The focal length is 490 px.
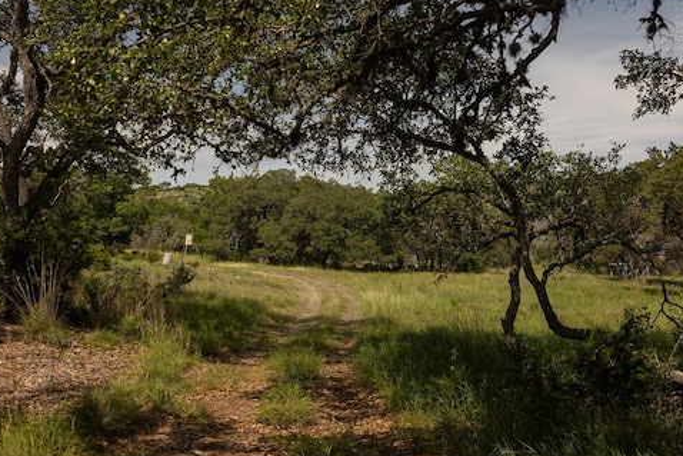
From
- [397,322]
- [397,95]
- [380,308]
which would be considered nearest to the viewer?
[397,95]

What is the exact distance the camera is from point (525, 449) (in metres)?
5.12

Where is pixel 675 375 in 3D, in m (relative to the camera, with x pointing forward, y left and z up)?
(4.54, -2.96, -1.30)

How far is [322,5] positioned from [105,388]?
5.87 m

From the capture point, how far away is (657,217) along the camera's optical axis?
89.4ft

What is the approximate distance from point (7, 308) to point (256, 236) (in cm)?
5939

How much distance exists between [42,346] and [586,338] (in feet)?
29.0

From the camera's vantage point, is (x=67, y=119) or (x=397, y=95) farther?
(x=397, y=95)

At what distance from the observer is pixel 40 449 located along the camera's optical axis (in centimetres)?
438

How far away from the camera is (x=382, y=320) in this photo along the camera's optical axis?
47.1 feet

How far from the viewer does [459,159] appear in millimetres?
11603

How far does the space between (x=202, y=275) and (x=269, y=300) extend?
10.1 metres

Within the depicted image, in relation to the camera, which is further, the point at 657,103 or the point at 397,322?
the point at 397,322

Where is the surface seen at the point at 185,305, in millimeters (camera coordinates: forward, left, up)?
(13954, 4505, -2205)

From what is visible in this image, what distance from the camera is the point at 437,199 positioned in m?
8.86

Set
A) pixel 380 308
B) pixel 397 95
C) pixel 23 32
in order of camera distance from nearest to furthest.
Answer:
pixel 397 95, pixel 23 32, pixel 380 308

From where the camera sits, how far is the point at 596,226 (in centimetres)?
710

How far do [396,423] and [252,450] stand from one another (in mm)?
1916

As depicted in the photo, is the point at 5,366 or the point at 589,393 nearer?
the point at 589,393

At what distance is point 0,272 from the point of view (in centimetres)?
1030

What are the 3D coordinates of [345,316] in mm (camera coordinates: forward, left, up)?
(17936, -109, -3201)

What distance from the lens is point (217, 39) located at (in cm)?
458

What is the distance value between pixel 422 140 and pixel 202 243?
70700 millimetres
